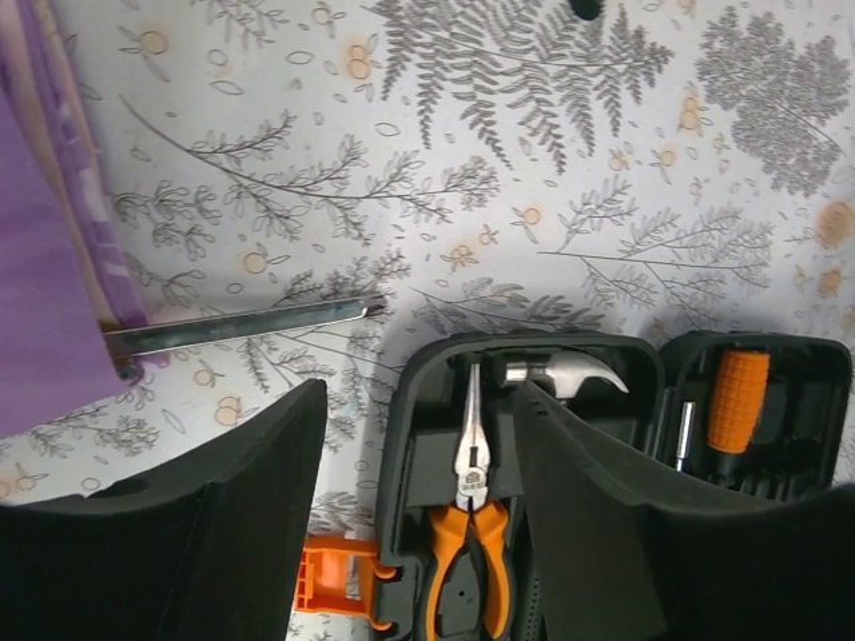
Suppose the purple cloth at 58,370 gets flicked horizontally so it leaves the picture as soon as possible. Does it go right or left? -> Left
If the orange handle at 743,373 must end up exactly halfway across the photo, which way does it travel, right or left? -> Left
